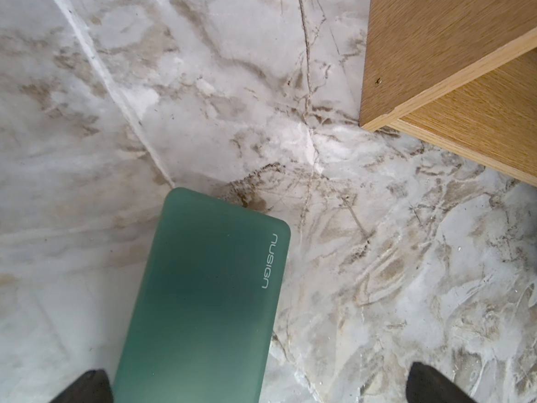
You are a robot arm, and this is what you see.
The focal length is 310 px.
What translation, sideways and vertical only, points the jaws at the outer green case at (186, 387)?

1.2 inches to the left and 1.5 inches down, then it's aligned.

What's the forward offset of the outer green case at (186, 387) from the fingertips along the tool axis?

About 1.0 inches along the axis.

